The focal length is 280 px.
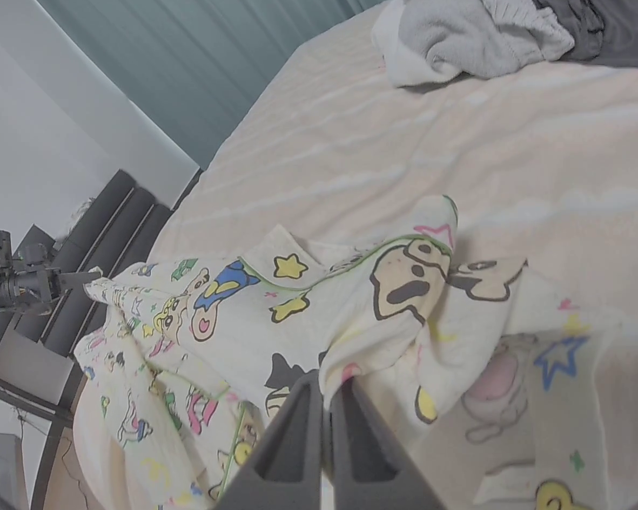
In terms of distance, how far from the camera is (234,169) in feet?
1.612

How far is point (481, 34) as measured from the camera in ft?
0.704

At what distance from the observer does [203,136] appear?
1.912 m

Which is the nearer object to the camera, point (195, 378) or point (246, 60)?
point (195, 378)

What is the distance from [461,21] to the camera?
219mm

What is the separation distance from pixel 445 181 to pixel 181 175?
2.217 m

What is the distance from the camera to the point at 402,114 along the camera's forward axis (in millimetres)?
283

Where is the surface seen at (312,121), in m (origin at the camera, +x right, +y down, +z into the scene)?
(-0.010, -0.210, 0.412)

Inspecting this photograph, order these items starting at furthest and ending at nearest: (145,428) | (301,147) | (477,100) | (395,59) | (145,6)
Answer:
1. (145,6)
2. (301,147)
3. (395,59)
4. (477,100)
5. (145,428)

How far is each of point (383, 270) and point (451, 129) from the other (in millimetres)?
196

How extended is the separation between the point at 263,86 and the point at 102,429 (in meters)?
1.777

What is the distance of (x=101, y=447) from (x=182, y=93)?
199.9 centimetres

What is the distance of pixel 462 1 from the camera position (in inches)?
8.41

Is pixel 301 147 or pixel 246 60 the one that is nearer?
pixel 301 147

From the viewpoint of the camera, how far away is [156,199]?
1827 mm

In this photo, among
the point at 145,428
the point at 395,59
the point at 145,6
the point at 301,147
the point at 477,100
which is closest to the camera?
the point at 145,428

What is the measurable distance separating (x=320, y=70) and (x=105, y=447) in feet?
2.576

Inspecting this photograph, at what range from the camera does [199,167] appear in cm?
217.5

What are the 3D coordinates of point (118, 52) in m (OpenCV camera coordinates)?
(-1.321, -1.287, 1.291)

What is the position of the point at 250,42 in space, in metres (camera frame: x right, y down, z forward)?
(-0.384, -1.177, 1.276)

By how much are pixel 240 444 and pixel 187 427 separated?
6.1 centimetres

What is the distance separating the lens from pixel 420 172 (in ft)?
0.711

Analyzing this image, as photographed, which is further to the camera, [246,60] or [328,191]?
[246,60]
